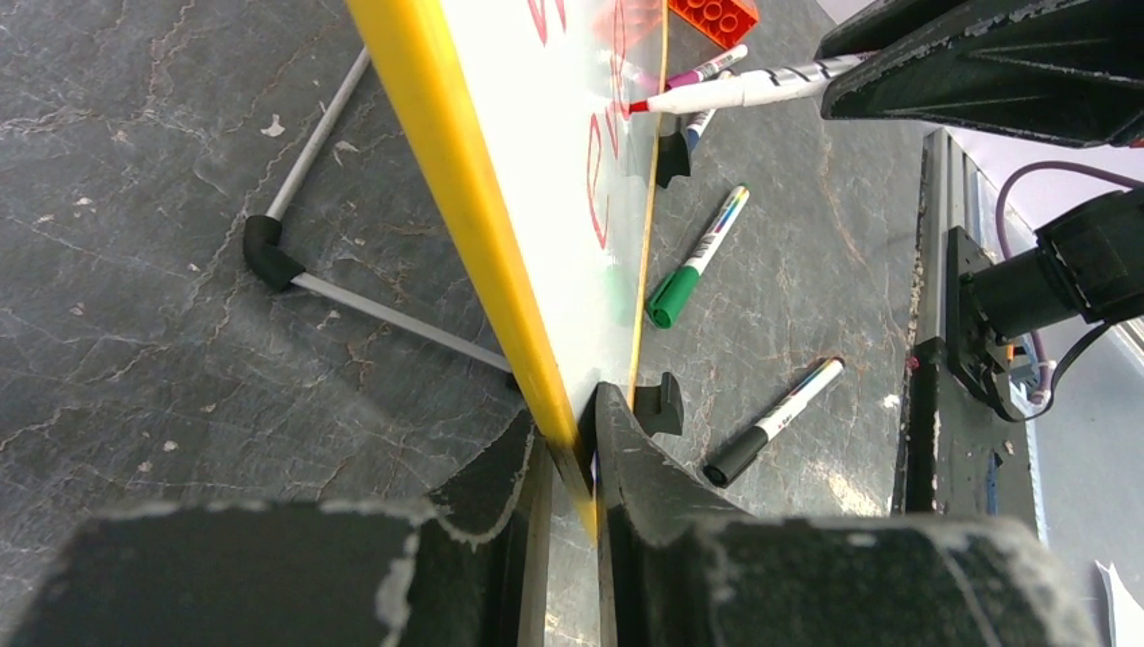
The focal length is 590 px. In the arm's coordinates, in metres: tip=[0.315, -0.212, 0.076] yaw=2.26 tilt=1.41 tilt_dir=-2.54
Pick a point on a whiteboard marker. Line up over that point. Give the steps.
Whiteboard marker: at (737, 454)
Going straight down, the gripper lands at: (474, 464)
Offset right in the image ≈ 0.123 m
Offset up in the image ≈ 0.020 m
Image right, in the arm's axes = (cos(yaw), sin(yaw)) = (cos(2.26), sin(2.26)) = (-0.636, 0.772)
Image up, in the arm's axes = (-sin(yaw), cos(yaw)) = (-0.772, -0.636)
Move = offset right × image right + offset up × image up = 0.123 × (-0.636, 0.772) + 0.020 × (-0.772, -0.636) = (-0.094, 0.082) m
New position = tip + move = (0.315, -0.212) + (-0.094, 0.082) = (0.221, -0.130) m
Distance to move = √((-0.094)² + 0.082²) = 0.125 m
Lined up to begin with (within 0.02 m)? 0.125 ≥ 0.02, so no
